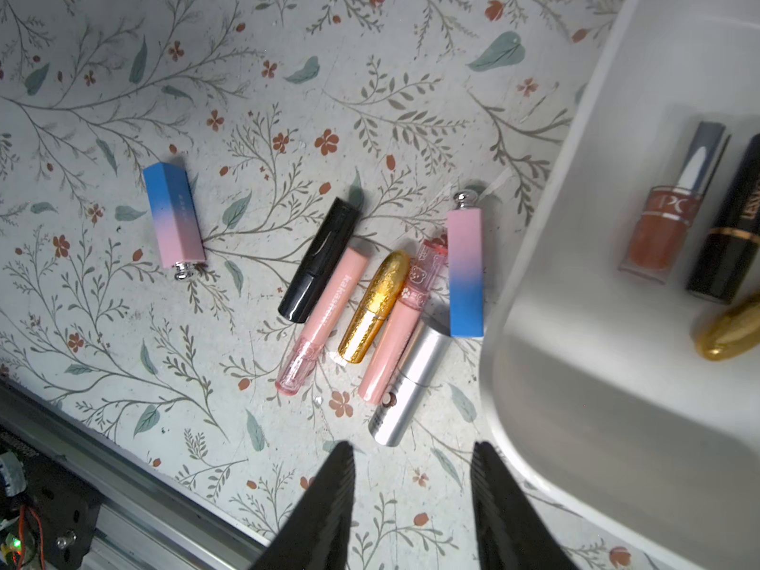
[request] How far to the side of the end effector does the gold glitter lipstick at x=384, y=288 lie? In centimetres, please.
[reply] left: 2.2 cm
[request] camera to the gold glitter lipstick at x=384, y=288 distance pls
In centimetres, please.
[reply] ~20.7 cm
